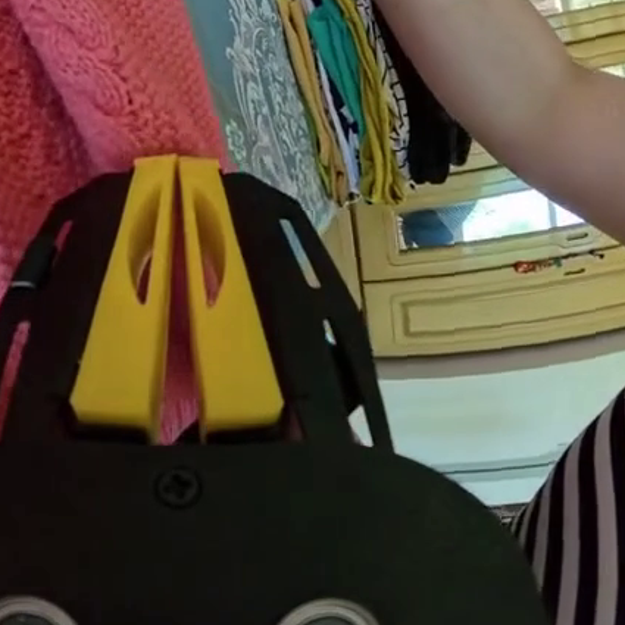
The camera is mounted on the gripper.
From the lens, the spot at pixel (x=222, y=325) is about 8.0 cm away.
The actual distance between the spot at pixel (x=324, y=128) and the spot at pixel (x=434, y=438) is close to 157.2 cm.
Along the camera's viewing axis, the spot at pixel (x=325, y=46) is 49.8 cm out.
